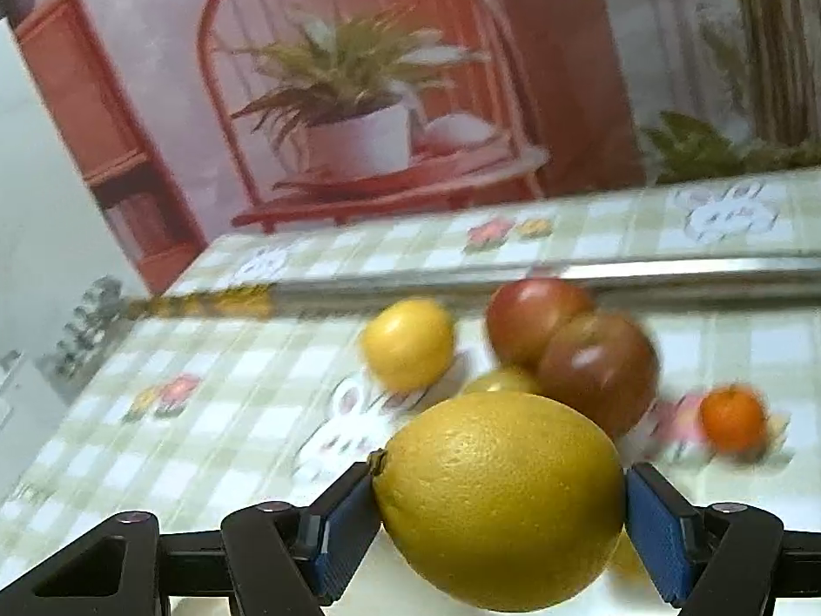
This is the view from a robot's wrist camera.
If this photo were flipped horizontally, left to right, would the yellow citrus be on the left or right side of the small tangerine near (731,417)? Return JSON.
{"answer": "right"}
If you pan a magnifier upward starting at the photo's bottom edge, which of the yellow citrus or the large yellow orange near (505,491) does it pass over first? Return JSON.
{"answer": "the large yellow orange"}
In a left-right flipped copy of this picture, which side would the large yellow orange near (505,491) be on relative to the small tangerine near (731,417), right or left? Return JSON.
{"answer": "right"}
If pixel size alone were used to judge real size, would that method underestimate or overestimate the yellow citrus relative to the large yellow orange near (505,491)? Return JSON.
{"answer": "underestimate"}
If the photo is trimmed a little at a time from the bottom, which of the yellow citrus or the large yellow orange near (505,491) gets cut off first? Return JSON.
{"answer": "the large yellow orange"}
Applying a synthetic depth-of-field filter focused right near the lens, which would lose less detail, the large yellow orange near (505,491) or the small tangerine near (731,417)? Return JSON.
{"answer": "the large yellow orange"}
